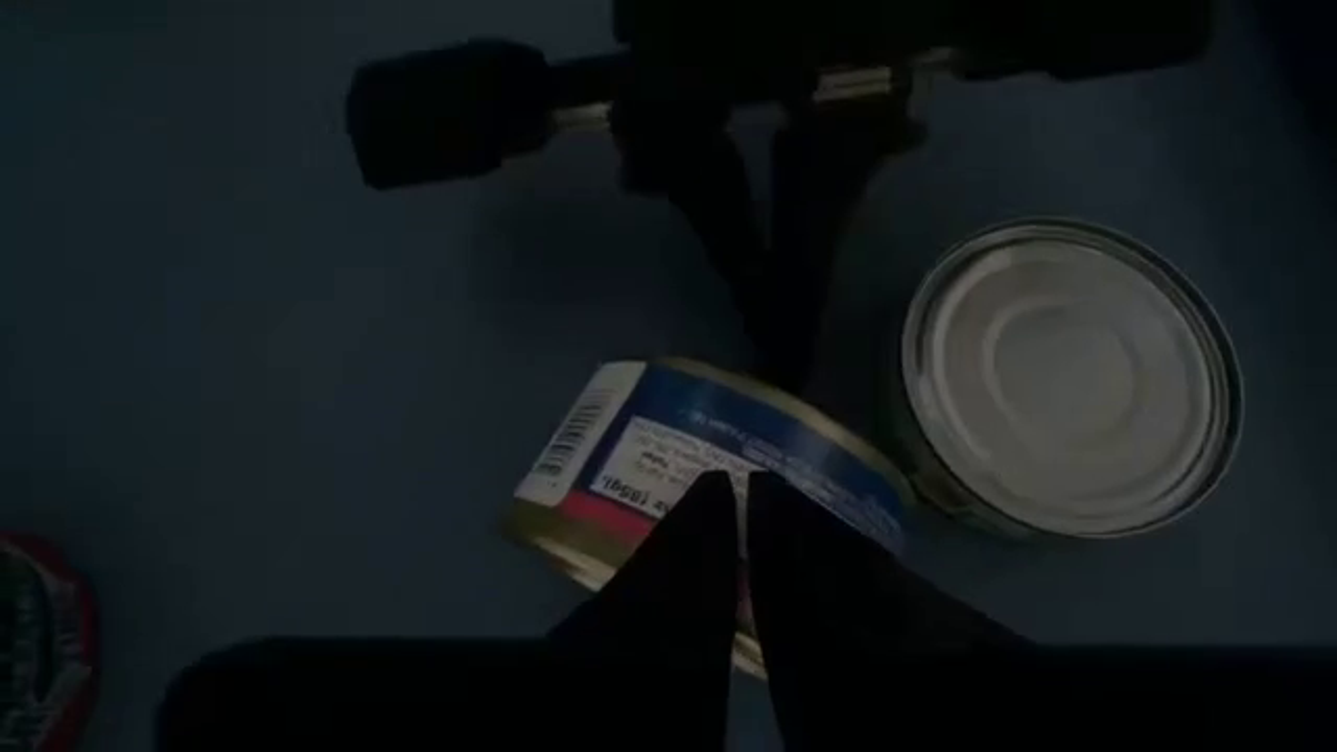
the depth at the upright can? Tell me briefly. Answer: Depth: 17.4 centimeters.
how wide would u say the upright can is
Tell me briefly. Answer: Approximately 8.7 centimeters.
